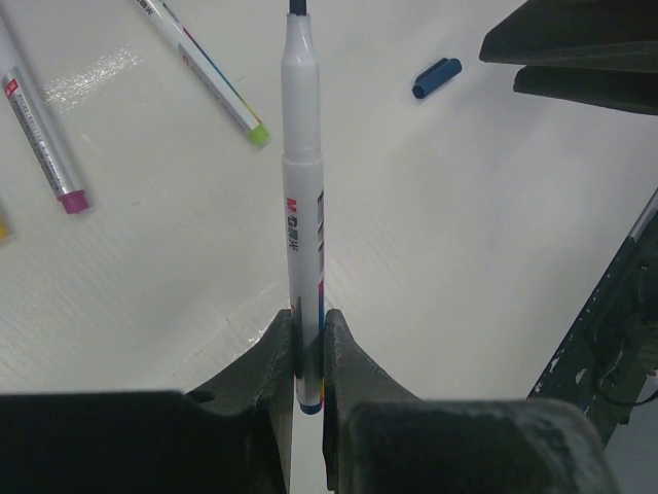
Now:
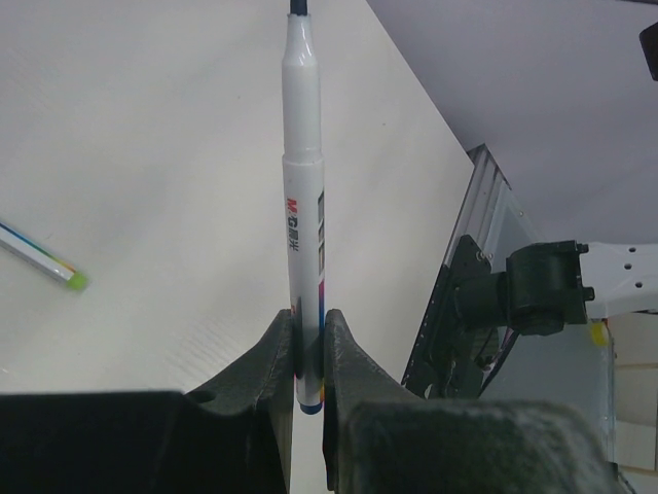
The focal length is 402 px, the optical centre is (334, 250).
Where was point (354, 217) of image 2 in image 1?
[544, 151]
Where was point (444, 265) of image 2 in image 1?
[630, 237]
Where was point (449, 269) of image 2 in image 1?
[636, 244]
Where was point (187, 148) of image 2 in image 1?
[388, 19]
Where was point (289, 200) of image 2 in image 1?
moved
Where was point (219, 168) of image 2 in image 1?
[416, 51]
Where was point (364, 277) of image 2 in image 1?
[541, 224]
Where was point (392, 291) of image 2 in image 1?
[566, 250]
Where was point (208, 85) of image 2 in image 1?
out of view
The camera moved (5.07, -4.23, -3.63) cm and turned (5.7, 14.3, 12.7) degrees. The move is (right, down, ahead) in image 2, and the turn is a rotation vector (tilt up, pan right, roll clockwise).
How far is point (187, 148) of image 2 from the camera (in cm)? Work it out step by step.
Match in image 1: (388, 19)
Lens distortion: small
With the camera's turn undone = (388, 19) rotated by (-5.7, -14.3, -12.7) degrees = (242, 72)
Shift in y = 72 - 148 = -76 px
Pixels from centre = 72 - 250 = -178 px
Depth = (focal length * move down - pixels from centre * move ahead) / shift = (402 * (-4.23) - (-178) * (-3.63)) / (-76) = (-1700.46 - 646.14) / (-76) = -2346.6 / (-76) = 30.9 cm
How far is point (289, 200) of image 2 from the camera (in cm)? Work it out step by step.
Match in image 1: it moved, so can't triangulate
Estimated depth ~ 10.0 cm
